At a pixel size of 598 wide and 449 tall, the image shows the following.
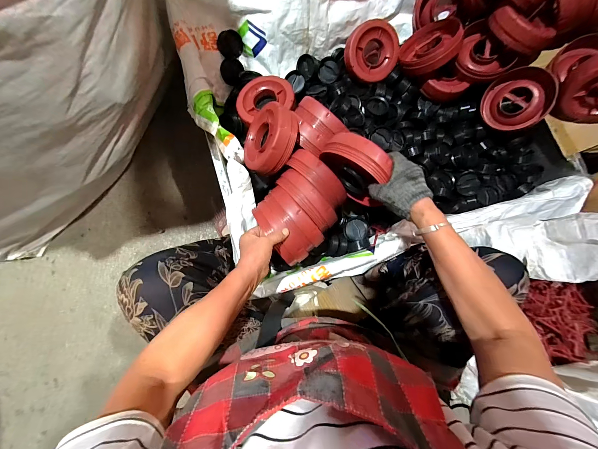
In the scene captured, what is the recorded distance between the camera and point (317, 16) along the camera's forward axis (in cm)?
71.8

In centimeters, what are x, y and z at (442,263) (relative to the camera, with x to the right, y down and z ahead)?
(21.5, 5.9, 37.9)

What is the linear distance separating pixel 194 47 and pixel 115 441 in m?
0.790

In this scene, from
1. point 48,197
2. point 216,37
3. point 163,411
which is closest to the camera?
point 163,411

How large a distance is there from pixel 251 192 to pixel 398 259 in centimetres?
41.3

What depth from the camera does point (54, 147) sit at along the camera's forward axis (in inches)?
20.64

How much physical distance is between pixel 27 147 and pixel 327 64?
754mm

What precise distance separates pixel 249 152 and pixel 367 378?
534 millimetres

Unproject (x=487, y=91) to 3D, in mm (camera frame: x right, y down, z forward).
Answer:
(584, -409, 781)

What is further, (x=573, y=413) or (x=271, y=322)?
(x=271, y=322)

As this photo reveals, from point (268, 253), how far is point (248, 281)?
0.199ft

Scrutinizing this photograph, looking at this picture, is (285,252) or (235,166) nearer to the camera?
(285,252)

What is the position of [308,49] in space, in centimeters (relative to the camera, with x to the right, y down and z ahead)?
(3.0, -54.1, 78.5)

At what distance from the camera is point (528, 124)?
0.745 m

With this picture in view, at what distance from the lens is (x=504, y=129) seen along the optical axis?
76.7cm

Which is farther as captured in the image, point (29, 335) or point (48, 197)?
point (29, 335)

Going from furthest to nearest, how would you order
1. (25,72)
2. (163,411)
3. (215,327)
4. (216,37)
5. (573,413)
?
(216,37)
(25,72)
(215,327)
(163,411)
(573,413)

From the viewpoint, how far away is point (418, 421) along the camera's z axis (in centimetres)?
20.5

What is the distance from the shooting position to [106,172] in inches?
28.43

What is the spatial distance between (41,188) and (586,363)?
125.0 centimetres

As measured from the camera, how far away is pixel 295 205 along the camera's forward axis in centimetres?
50.7

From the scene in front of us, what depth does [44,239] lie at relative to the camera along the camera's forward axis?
763 millimetres

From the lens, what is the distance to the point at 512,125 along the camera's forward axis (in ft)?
2.475
